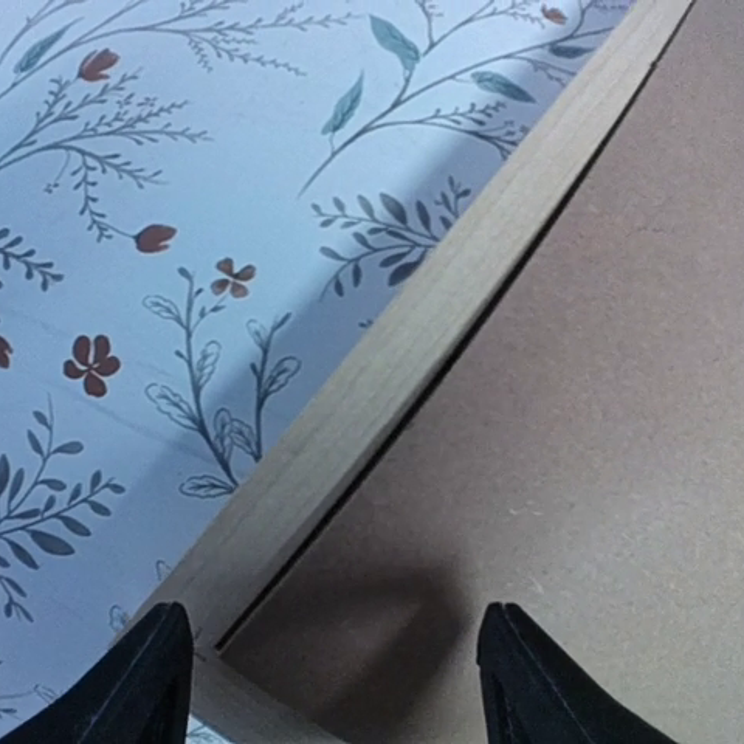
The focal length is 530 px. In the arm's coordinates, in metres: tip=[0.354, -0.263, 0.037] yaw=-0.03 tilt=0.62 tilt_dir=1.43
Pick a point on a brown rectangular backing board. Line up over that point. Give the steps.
Brown rectangular backing board: at (616, 468)
Spot straight below the gripper: (333, 616)
Gap right in the picture ≈ 0.068 m
Gap up in the picture ≈ 0.030 m
Picture right, in the arm's axes = (cos(yaw), sin(yaw)) = (cos(-0.03), sin(-0.03)) = (1.000, -0.030)
Picture up, in the arm's axes = (-sin(yaw), cos(yaw)) = (0.030, 1.000)
Move = gap right × picture right + gap up × picture up = 0.068 × (1.000, -0.030) + 0.030 × (0.030, 1.000) = (0.069, 0.028) m
Target = tip + move = (0.354, -0.263) + (0.069, 0.028) = (0.423, -0.235) m
Distance to move = √(0.069² + 0.028²) = 0.074 m
Lined up to begin with (within 0.02 m)? 0.074 ≥ 0.02, so no
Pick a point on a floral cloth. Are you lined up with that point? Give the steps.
Floral cloth: at (134, 216)
Spot straight below the gripper: (333, 616)
Gap right in the picture ≈ -0.056 m
Gap up in the picture ≈ 0.101 m
Picture right, in the arm's axes = (cos(yaw), sin(yaw)) = (cos(-0.03), sin(-0.03)) = (1.000, -0.030)
Picture up, in the arm's axes = (-sin(yaw), cos(yaw)) = (0.030, 1.000)
Move = gap right × picture right + gap up × picture up = -0.056 × (1.000, -0.030) + 0.101 × (0.030, 1.000) = (-0.053, 0.103) m
Target = tip + move = (0.354, -0.263) + (-0.053, 0.103) = (0.301, -0.160) m
Distance to move = √((-0.053)² + 0.103²) = 0.116 m
Lined up (within 0.02 m)? 0.116 ≥ 0.02, so no
